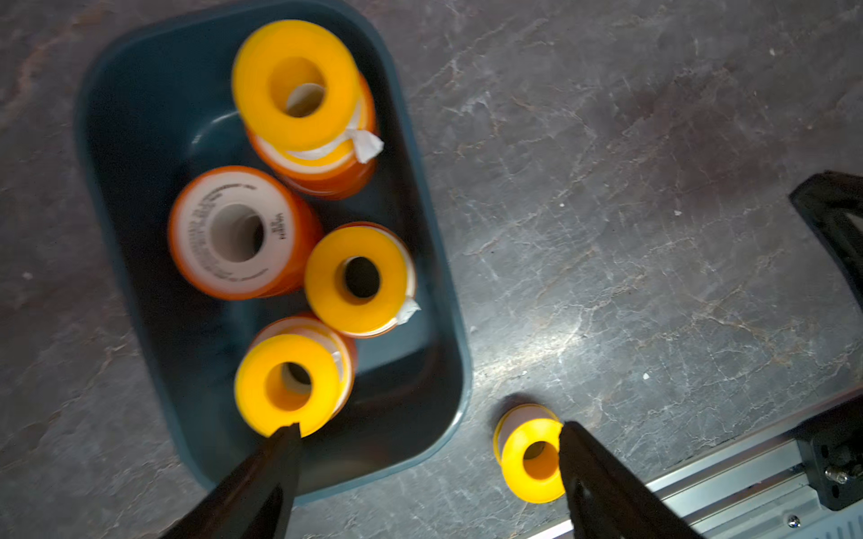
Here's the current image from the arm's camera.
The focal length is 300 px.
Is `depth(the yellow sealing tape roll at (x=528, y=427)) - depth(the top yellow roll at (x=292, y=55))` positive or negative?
Positive.
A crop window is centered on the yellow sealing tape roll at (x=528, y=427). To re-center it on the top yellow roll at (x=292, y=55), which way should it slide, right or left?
Left.
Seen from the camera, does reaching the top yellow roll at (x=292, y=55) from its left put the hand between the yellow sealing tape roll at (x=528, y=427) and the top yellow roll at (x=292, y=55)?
No.
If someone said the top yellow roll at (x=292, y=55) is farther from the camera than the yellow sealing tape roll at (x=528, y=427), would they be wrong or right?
Wrong.
